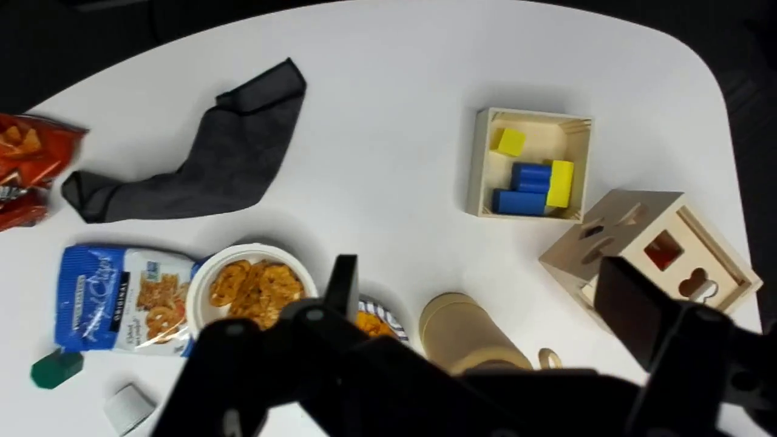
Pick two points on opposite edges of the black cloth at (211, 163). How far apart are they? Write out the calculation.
True size ~ 26.1 cm
Opposite edges: (98, 223), (298, 117)
Size in pixels = sqrt((298 - 98)**2 + (223 - 117)**2) = 226 px
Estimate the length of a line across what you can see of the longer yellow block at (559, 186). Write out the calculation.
True size ~ 6.0 cm
Opposite edges: (557, 208), (563, 161)
Size in pixels = sqrt((563 - 557)**2 + (208 - 161)**2) = 47 px
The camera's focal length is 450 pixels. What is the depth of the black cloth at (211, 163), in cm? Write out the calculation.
Distance from the camera = focal length * true size / size in pixels = 450 * 26.1 / 226 = 52.0 cm
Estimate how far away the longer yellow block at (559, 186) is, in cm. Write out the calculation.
Distance from the camera = focal length * true size / size in pixels = 450 * 6.0 / 47 = 57.4 cm
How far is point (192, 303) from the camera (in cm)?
55.3
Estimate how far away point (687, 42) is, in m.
1.385
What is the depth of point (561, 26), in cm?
58.8
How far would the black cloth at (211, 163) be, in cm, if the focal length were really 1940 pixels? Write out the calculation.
Distance from the camera = focal length * true size / size in pixels = 1940 * 26.1 / 226 = 224.0 cm
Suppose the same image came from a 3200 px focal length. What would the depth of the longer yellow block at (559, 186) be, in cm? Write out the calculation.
Distance from the camera = focal length * true size / size in pixels = 3200 * 6.0 / 47 = 408.5 cm
